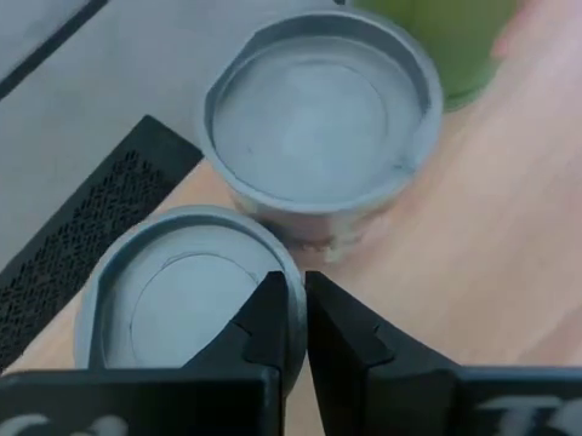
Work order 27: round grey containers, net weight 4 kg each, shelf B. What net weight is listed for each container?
The listed net weight is 4 kg each.
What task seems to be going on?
Gripping a round grey container
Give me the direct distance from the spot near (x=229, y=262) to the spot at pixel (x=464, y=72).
approx. 10.0 cm
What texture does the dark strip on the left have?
Perforated
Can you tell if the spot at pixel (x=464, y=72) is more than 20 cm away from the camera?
no
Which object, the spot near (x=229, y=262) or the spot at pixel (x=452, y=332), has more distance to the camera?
the spot at pixel (x=452, y=332)
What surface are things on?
They are on a light pinkish-tan surface, like a tabletop.
